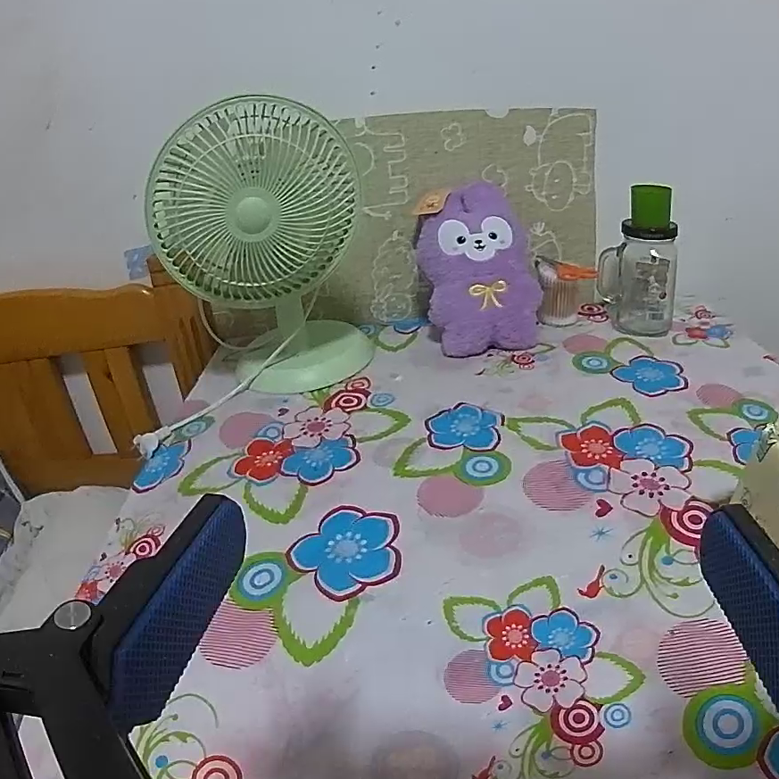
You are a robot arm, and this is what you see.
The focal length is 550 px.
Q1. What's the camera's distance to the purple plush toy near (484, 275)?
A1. That's 65cm.

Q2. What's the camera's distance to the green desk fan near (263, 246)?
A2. That's 49cm.

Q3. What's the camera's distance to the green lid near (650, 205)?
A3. That's 63cm.

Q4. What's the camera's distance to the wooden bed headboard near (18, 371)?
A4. That's 67cm.

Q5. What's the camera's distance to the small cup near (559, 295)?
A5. That's 71cm.

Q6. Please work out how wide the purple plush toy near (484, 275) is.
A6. Something like 13cm.

